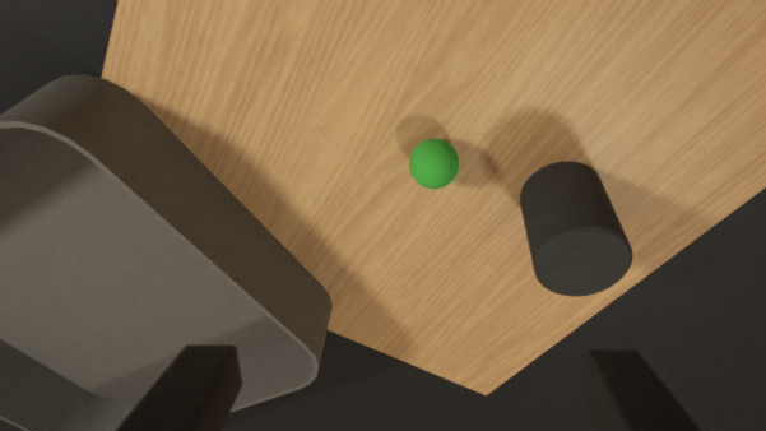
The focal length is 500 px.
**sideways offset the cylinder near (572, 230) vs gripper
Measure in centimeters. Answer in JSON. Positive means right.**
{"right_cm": 7.0}

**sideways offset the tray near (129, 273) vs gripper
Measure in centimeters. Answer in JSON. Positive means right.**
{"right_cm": -18.4}

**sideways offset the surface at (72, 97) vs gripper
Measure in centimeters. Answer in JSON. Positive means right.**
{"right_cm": -15.4}

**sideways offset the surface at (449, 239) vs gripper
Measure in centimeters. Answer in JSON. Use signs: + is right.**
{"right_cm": 2.2}

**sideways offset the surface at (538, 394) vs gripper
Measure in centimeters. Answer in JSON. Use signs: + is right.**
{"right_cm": 10.0}

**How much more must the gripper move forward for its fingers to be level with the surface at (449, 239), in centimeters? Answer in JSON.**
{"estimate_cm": 19.2}

